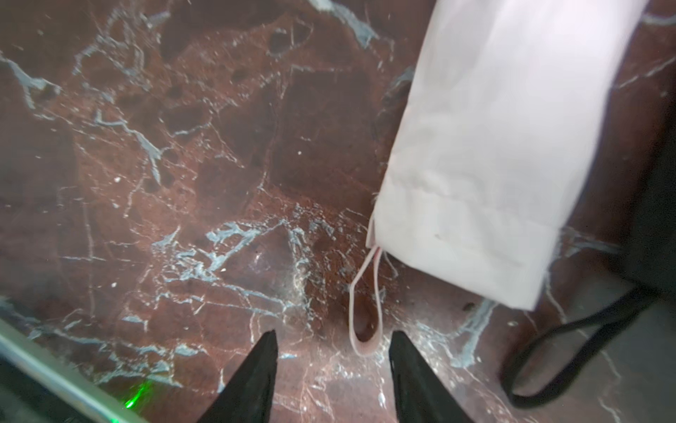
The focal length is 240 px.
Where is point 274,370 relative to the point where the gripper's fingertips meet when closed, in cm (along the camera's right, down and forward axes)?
(-2.3, 0.8, -0.3)

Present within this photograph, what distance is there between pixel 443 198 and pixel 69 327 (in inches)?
8.72

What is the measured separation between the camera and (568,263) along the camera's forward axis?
114 millimetres

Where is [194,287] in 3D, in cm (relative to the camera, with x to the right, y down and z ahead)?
(-7.9, 4.2, 13.5)

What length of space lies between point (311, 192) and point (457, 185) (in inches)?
2.75

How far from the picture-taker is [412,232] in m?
0.088

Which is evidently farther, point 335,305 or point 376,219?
point 335,305

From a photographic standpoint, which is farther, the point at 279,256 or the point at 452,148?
the point at 279,256

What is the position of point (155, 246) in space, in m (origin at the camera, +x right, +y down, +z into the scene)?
(-0.102, 0.020, 0.137)

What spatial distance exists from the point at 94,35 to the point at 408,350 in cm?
21.9

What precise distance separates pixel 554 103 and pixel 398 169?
1.95 inches

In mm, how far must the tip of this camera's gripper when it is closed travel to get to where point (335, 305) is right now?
32

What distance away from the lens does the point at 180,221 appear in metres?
0.134

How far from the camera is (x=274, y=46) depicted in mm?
124

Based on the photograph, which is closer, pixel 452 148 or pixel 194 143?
pixel 452 148

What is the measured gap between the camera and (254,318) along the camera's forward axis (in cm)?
13.2

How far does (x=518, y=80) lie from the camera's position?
0.244ft

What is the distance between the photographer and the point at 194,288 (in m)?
0.135

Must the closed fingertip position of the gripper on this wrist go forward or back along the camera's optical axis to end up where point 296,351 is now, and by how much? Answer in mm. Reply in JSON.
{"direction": "forward", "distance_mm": 35}

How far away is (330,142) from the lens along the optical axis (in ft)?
0.405

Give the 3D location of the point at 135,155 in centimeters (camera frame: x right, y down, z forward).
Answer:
(-11.3, -2.8, 13.6)

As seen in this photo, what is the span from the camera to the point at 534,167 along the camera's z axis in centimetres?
7.5

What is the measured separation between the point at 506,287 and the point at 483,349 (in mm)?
61

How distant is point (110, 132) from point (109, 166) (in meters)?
0.018

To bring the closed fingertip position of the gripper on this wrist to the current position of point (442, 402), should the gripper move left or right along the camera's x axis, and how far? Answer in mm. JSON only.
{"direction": "right", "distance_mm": 28}
